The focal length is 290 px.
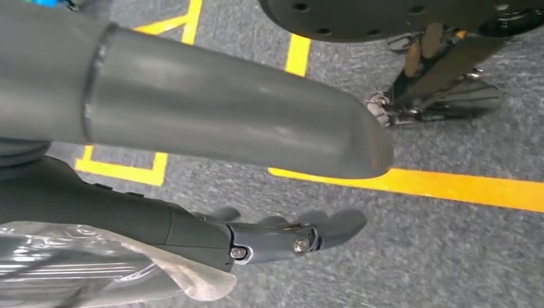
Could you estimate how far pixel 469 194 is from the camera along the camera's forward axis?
0.57 meters
